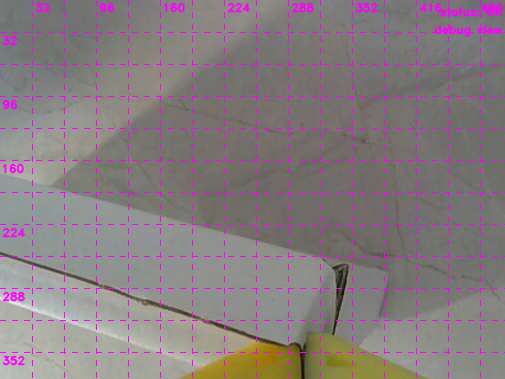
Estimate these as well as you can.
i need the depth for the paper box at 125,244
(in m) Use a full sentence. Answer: From the lens, the paper box at 125,244 is about 0.110 m away.
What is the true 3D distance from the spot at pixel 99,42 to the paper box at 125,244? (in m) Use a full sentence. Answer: The paper box at 125,244 lies at a distance from the spot at pixel 99,42 of about 0.205 m.
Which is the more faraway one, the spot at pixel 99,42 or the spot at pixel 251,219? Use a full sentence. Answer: In this photo, of the spot at pixel 99,42 and the spot at pixel 251,219, the more distant one is the spot at pixel 99,42.
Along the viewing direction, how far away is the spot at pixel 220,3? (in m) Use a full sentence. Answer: Looking through the camera, the spot at pixel 220,3 is about 0.256 m away.
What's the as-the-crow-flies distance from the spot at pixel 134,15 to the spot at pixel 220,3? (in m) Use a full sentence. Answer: Measured point to point, the spot at pixel 134,15 and the spot at pixel 220,3 are 0.053 m apart.
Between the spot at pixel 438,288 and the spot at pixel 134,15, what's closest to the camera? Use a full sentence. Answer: Between the spot at pixel 438,288 and the spot at pixel 134,15, the lens is nearest to the spot at pixel 438,288.
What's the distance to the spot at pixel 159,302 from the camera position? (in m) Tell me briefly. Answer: The spot at pixel 159,302 sits 0.094 m from the camera.
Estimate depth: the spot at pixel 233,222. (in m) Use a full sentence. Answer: The spot at pixel 233,222 lies at roughly 0.249 m from the camera.
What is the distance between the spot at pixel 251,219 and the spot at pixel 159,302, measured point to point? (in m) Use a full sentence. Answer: The actual distance between the spot at pixel 251,219 and the spot at pixel 159,302 is close to 0.152 m.
